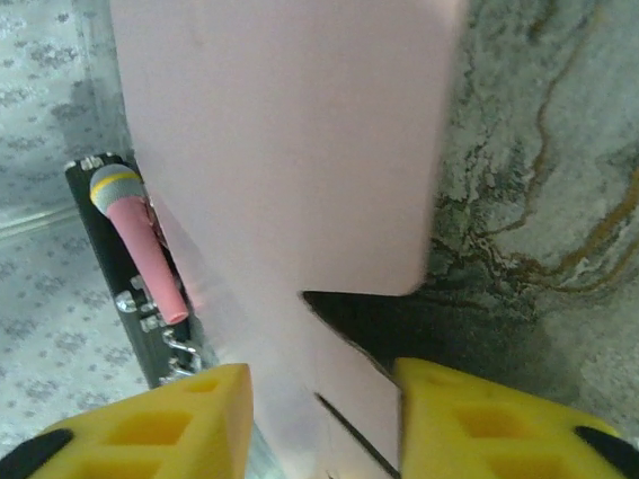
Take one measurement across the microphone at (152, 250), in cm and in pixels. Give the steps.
True size ≈ 15.9 cm
Edge pixels: (102, 168), (184, 302)
Size in pixels = √((184 − 102)² + (302 − 168)²) = 157 px
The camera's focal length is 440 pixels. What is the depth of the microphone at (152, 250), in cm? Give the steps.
Depth = focal length × true size ÷ size in pixels = 440 × 15.9 ÷ 157 = 44.6 cm
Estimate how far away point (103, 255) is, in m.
0.442
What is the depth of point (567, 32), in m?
0.064
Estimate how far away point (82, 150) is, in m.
0.715
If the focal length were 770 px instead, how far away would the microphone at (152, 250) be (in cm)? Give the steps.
Depth = focal length × true size ÷ size in pixels = 770 × 15.9 ÷ 157 = 78.0 cm
